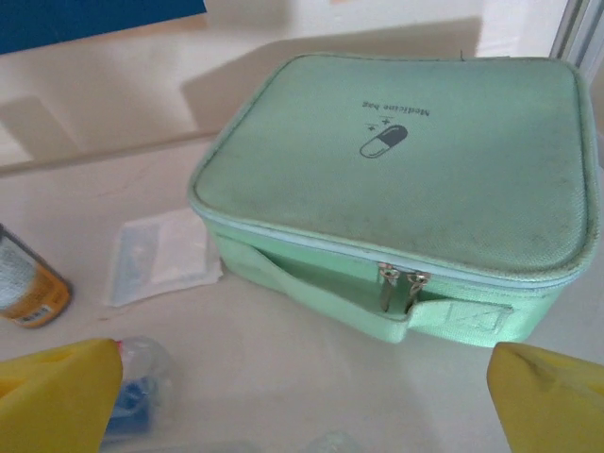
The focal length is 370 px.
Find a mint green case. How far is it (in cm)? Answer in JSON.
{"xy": [401, 195], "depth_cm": 22.7}
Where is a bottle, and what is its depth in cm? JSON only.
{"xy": [34, 293], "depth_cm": 29.4}
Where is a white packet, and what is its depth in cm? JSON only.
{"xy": [166, 252], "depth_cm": 34.1}
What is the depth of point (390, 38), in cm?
41.2
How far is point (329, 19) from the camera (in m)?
0.396
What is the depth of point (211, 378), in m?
0.262
